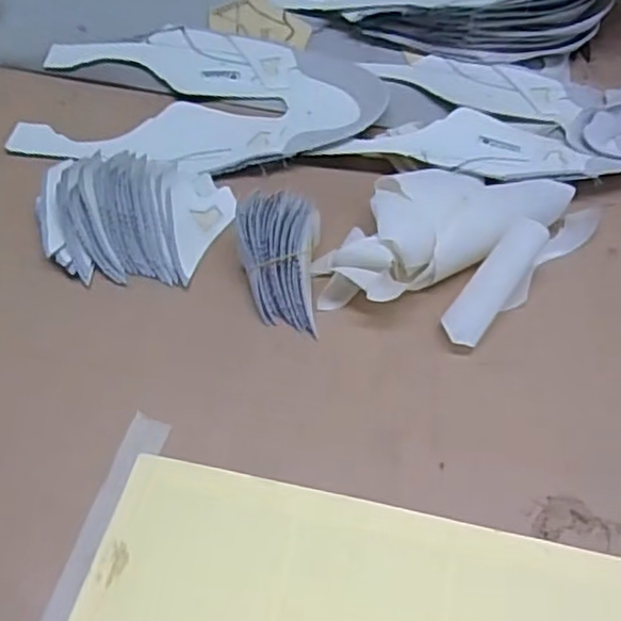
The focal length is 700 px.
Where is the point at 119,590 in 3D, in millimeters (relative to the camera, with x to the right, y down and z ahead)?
(-94, 139, 347)

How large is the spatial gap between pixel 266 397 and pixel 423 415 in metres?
0.094

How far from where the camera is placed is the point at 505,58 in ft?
2.097

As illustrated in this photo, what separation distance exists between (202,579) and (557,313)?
280mm

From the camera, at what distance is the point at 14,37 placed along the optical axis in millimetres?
627

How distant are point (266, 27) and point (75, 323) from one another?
0.363 metres

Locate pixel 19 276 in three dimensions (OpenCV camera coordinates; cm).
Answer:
(-19.4, -2.3, 47.0)

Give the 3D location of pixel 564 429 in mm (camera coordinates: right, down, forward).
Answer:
(149, 70, 410)

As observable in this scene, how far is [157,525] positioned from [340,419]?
0.118 meters

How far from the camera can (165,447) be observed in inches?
15.66

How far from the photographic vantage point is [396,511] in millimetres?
373

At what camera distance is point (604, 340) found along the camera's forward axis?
454 millimetres

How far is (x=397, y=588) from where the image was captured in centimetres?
34.9

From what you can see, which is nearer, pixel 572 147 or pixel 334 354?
pixel 334 354

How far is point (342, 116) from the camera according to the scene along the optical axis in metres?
0.577

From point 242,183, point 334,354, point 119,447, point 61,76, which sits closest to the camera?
point 119,447

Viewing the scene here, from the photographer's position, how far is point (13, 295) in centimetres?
46.1

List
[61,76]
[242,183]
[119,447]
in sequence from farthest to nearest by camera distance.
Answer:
[61,76]
[242,183]
[119,447]

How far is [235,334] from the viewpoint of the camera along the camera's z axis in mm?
450

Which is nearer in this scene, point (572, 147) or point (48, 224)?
point (48, 224)

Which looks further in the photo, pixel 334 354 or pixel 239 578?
pixel 334 354

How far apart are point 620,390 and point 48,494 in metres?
0.340

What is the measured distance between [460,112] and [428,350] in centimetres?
23.4
